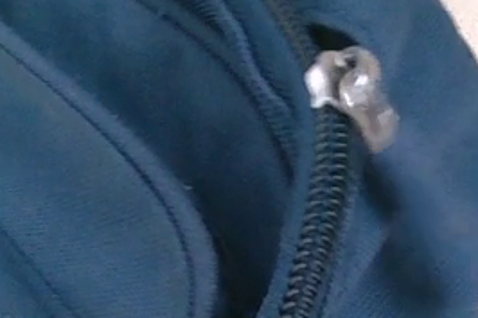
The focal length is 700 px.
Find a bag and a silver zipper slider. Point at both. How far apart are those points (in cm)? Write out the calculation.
Bag: pixel (81, 160), depth ≈ 13.3 cm
Silver zipper slider: pixel (344, 79), depth ≈ 9.7 cm
Gap in the image plane ≈ 4.5 cm
Depth gap = 13.3 - 9.7 = 3.6 cm
Distance = sqrt(gap in the image plane^2 + depth gap^2) = sqrt(4.5^2 + 3.6^2) = 5.8 cm
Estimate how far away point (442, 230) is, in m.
0.113
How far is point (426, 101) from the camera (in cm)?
11.7
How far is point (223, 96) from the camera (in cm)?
15.0
